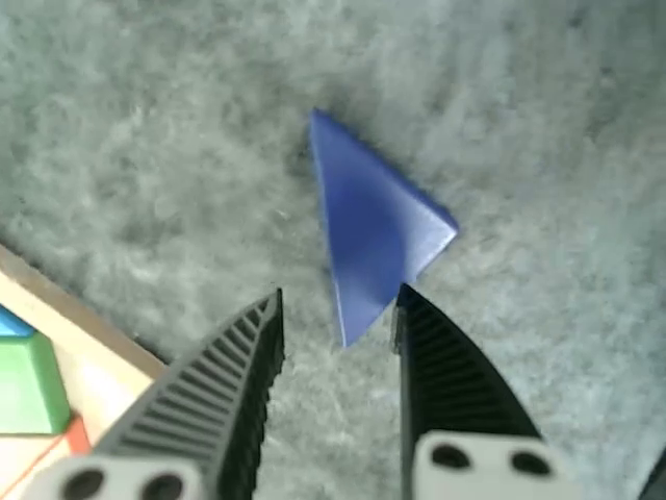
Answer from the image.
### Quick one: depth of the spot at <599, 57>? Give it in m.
Relative to the camera, the spot at <599, 57> sits at a depth of 0.11 meters.

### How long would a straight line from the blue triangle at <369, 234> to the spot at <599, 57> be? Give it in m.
In the real scene, the blue triangle at <369, 234> and the spot at <599, 57> are separated by 0.07 meters, point to point.

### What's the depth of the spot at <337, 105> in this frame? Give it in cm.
The spot at <337, 105> sits 12 centimeters from the camera.

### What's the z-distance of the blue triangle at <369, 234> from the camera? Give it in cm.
The range from the camera to the blue triangle at <369, 234> is 12 centimeters.

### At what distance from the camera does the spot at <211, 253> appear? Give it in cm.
Along the camera's viewing axis, the spot at <211, 253> is 13 centimeters out.

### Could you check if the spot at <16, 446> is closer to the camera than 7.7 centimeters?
No.

